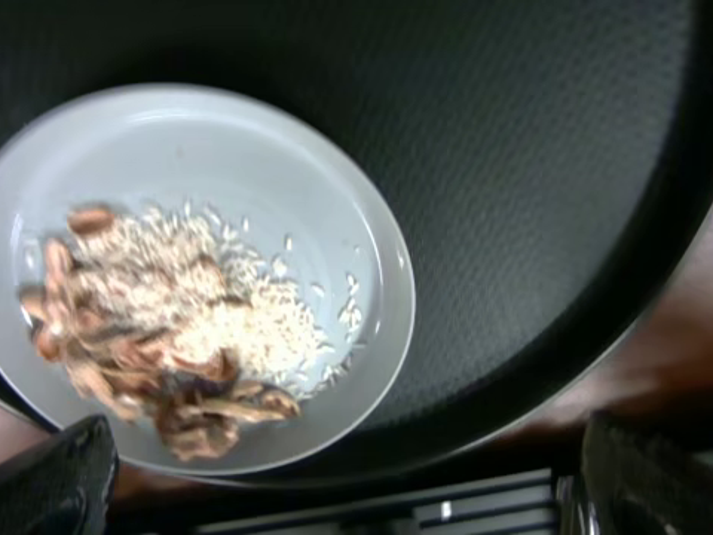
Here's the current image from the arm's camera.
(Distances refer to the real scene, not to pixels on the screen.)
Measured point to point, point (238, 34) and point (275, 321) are 12.2 cm apart.
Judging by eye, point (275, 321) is 22.6 cm from the camera.
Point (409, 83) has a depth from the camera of 19.2 cm.
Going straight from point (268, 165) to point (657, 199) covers 17.2 cm.
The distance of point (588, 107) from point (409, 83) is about 7.6 cm.
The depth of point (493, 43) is 18.7 cm.
